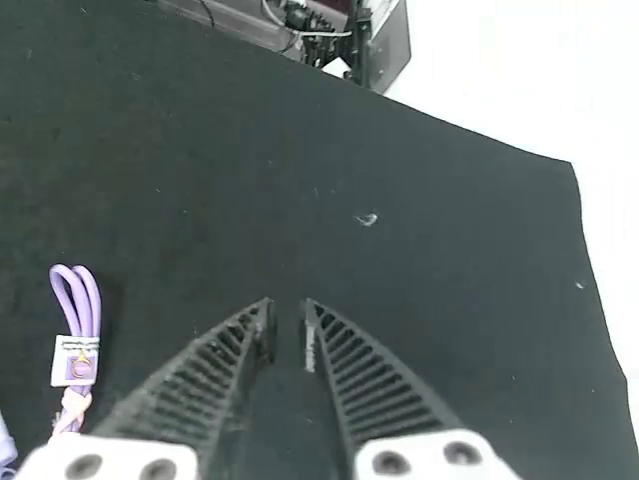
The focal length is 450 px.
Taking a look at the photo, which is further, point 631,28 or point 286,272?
point 631,28

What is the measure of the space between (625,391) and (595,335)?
2.35 inches

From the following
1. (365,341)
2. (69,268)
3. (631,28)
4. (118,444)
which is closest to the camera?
(118,444)

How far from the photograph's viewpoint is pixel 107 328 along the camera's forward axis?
1.011 ft

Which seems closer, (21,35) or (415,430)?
(415,430)

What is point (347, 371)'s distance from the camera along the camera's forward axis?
3.90 inches

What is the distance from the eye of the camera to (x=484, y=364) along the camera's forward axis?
0.406 m

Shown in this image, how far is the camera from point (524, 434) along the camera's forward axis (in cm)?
39.3

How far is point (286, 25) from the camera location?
1661 millimetres

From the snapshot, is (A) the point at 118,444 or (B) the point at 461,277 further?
(B) the point at 461,277

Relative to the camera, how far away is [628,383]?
47.0 cm

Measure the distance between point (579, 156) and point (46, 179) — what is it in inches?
26.51

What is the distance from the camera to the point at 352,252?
400mm

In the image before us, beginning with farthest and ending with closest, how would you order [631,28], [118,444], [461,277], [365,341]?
[631,28] > [461,277] > [365,341] > [118,444]

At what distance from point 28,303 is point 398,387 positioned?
29.1cm

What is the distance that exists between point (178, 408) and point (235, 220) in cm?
29.2

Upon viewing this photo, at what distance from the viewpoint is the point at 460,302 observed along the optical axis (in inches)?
16.65

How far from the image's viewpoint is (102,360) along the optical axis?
299mm

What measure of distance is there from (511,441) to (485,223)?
0.681ft

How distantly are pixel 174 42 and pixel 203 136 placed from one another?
10.8 cm

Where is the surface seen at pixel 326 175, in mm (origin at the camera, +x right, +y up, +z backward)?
(12, 55, -425)

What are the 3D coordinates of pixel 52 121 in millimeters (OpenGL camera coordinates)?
(-206, 89, -358)

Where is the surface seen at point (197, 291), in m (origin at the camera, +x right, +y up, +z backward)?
(-0.088, -0.043, -0.340)
